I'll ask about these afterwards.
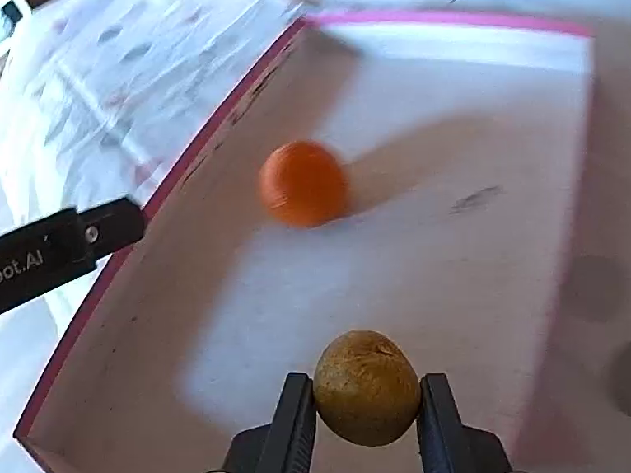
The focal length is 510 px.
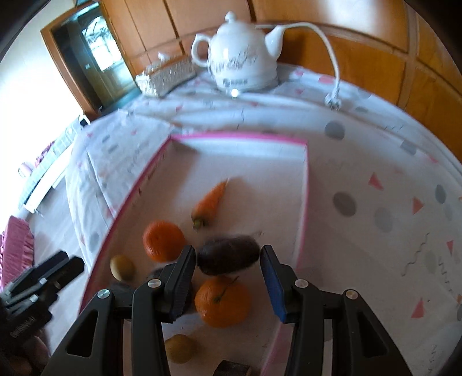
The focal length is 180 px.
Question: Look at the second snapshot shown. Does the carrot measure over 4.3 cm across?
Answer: No.

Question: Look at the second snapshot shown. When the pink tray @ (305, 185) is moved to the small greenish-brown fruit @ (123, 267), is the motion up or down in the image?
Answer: Down.

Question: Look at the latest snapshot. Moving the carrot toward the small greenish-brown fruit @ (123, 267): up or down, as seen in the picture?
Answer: Down.

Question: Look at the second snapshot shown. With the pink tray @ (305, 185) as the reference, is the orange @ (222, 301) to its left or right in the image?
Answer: Left.

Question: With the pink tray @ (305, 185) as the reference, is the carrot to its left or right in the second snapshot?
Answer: Left.

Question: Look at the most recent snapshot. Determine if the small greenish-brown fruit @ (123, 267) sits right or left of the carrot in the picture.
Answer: Left.

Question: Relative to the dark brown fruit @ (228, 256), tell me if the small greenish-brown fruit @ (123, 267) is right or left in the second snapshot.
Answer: Left.

